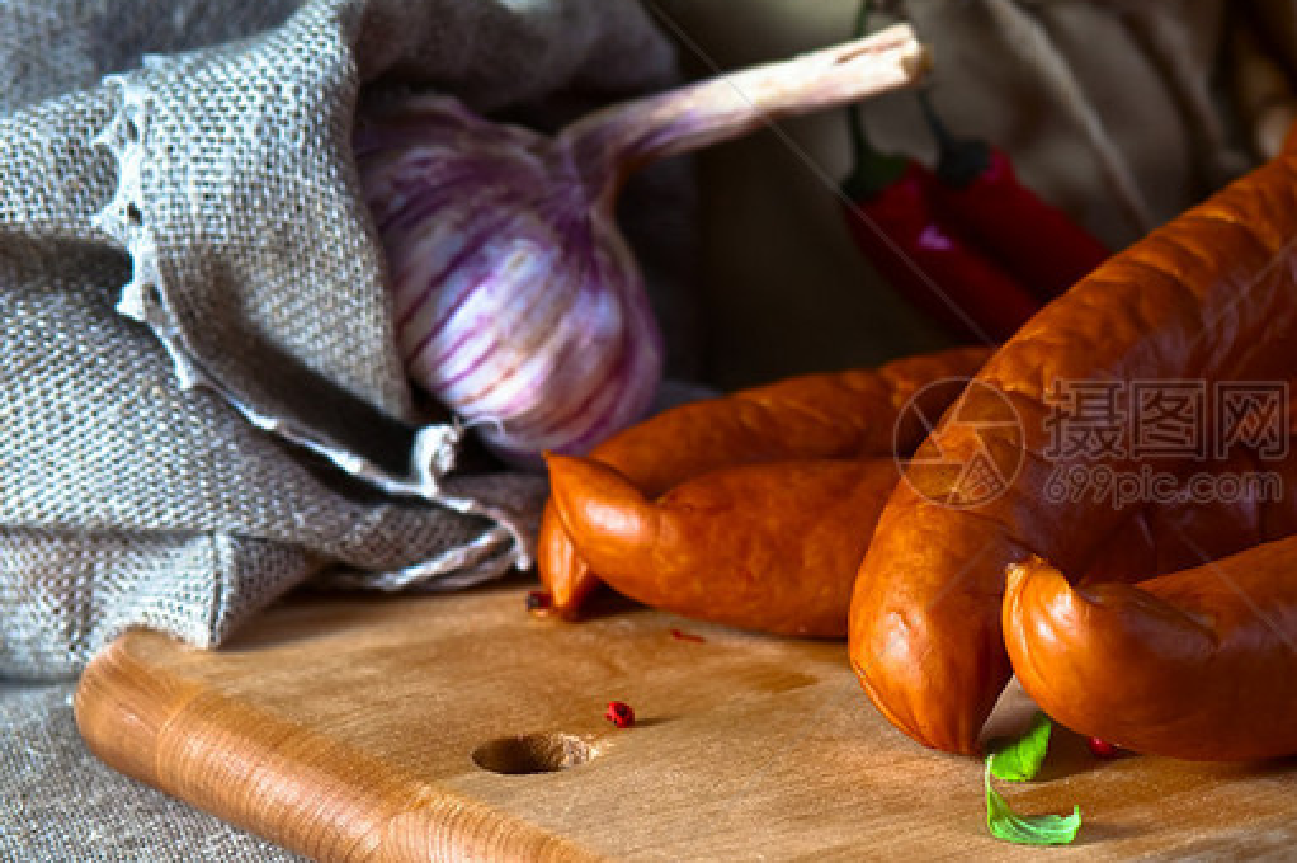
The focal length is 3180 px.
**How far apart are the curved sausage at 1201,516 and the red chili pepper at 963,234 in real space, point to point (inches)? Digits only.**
7.0

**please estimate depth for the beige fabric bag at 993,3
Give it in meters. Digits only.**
0.716

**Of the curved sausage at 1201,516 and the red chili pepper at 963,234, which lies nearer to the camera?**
curved sausage

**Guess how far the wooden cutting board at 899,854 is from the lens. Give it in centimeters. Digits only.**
47.9

